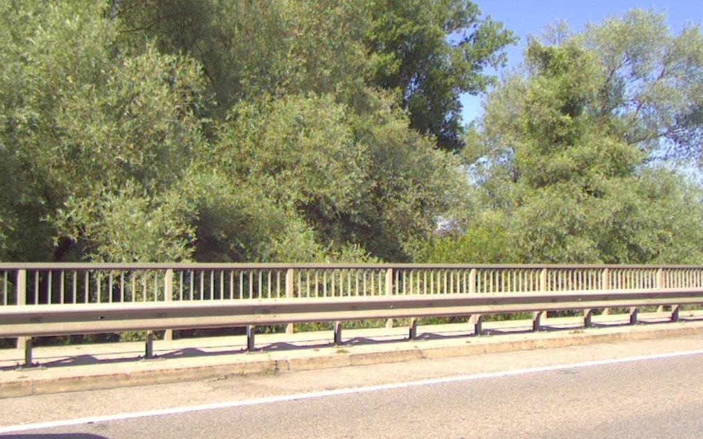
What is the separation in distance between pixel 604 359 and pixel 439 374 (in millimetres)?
2879

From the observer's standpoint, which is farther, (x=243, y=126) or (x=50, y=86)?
(x=243, y=126)

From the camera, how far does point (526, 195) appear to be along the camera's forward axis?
100 ft

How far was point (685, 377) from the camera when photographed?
864 centimetres

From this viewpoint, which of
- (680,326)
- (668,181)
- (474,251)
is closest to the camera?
(680,326)

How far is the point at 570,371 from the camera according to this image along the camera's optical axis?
344 inches

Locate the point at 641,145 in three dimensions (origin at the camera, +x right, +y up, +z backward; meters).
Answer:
(14.08, 3.48, -35.77)

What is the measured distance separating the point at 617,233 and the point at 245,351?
23.7m

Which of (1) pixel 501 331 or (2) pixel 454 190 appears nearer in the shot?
(1) pixel 501 331

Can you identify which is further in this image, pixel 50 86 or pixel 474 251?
pixel 474 251

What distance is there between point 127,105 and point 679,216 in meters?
24.1

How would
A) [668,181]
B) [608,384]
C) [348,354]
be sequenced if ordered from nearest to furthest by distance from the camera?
[608,384], [348,354], [668,181]

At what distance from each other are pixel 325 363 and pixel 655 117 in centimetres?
3296

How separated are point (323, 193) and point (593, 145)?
17.0 meters

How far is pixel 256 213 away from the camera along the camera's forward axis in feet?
50.7

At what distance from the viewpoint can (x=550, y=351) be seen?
10.3m

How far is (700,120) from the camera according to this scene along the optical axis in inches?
1398

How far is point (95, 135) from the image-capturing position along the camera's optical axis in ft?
35.8

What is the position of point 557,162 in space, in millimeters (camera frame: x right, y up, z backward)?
(8030, 2185, -28507)

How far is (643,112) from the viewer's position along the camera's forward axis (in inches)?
1406

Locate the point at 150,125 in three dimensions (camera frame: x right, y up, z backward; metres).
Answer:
(-3.52, 1.58, -11.56)

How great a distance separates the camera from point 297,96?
1921 cm

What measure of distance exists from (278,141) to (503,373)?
10782 mm
